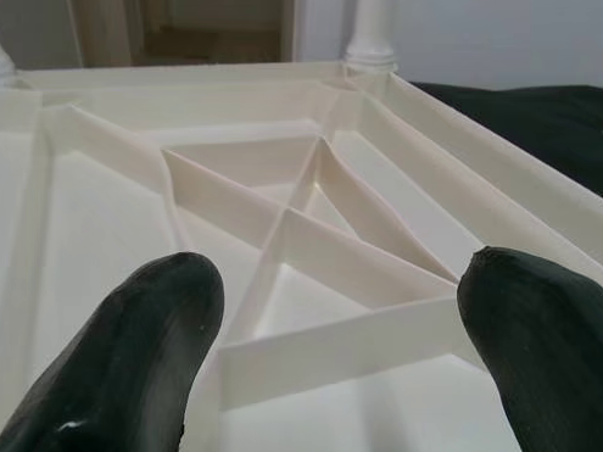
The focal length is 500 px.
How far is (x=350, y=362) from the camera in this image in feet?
0.546

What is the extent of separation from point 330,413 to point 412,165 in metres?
0.185

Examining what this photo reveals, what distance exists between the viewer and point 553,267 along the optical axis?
3.13 inches

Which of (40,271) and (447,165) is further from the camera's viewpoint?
(447,165)

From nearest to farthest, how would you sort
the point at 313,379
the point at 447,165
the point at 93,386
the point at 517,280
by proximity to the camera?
the point at 93,386 → the point at 517,280 → the point at 313,379 → the point at 447,165

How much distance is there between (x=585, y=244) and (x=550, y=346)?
0.173 m

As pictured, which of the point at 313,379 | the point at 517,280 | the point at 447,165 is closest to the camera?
the point at 517,280

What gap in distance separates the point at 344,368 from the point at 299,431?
0.026m

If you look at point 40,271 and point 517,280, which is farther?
point 40,271

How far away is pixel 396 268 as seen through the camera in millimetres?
197

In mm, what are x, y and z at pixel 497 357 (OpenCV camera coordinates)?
(35, 23, 87)

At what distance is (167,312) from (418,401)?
0.116 m

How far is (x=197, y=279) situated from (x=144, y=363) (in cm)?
2.7

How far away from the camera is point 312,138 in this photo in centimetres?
29.0

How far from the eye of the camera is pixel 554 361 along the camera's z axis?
69mm

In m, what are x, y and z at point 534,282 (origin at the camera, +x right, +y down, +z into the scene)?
(0.036, 0.009, 0.076)

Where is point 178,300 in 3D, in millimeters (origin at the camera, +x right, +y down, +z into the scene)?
(-20, 12, 80)

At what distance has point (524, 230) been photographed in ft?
0.741

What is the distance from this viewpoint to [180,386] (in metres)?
0.080

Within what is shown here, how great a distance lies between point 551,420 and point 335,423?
0.314ft

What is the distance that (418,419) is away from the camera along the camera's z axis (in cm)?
15.7

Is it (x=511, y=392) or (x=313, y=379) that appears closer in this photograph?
(x=511, y=392)

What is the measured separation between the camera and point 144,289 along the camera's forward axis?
7.5cm
